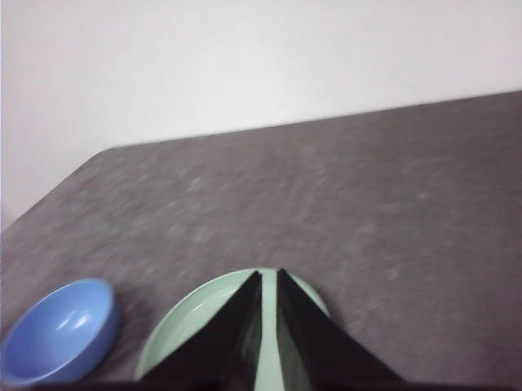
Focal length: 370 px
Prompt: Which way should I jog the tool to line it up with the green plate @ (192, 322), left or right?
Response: left

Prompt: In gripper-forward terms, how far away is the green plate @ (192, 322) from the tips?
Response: 237 mm

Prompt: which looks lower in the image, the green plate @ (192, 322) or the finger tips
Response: the green plate @ (192, 322)

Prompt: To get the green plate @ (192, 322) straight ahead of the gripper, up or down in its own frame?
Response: down

